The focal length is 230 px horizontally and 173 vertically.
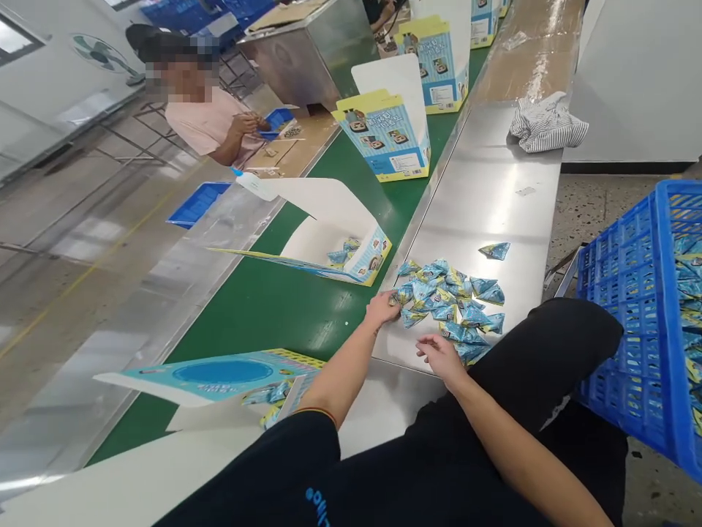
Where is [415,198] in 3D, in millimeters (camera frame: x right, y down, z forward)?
(245, -324, 832)

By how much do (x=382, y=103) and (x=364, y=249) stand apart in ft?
1.66

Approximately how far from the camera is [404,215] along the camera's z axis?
82.7 cm

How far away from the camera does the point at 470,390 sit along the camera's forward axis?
317 mm

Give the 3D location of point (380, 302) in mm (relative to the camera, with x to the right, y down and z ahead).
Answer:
(76, 129, 571)

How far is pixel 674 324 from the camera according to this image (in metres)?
0.24

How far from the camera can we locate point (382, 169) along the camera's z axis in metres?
0.84

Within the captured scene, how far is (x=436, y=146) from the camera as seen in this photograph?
0.90 m

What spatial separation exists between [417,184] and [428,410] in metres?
0.90

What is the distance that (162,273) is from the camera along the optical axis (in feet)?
4.17

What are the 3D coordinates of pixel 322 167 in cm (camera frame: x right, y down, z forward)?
(-12.1, -60.0, 116.0)

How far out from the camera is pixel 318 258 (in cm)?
80.0

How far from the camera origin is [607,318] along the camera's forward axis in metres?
0.26

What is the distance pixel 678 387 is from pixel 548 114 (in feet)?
3.26

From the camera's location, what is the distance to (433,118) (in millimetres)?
961

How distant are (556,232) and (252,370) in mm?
1661
